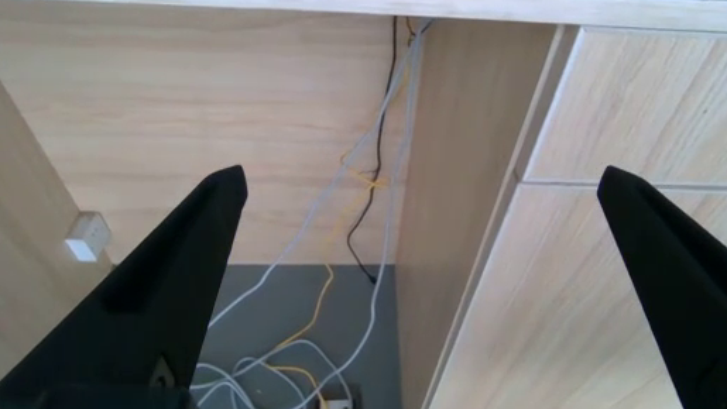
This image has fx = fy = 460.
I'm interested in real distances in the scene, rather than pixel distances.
From pixel (449, 9) to pixel (244, 342) it is 1.042 metres.
Pixel (256, 404) has a depth from the camera of 1.047 metres.
Subtracting the depth of pixel (449, 9) from that of pixel (363, 230) gives 0.937 metres.
